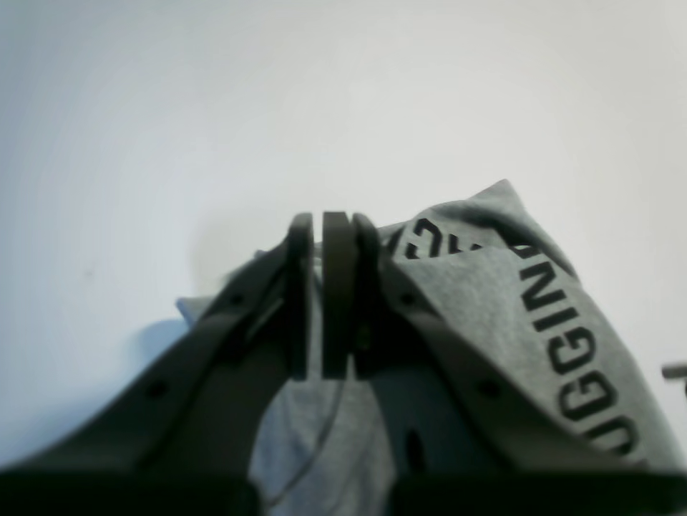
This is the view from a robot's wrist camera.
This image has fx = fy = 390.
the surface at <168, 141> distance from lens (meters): 0.29
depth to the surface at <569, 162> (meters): 0.30
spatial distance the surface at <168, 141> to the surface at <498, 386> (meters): 0.30
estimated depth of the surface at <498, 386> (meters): 0.06
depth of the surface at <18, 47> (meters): 0.32
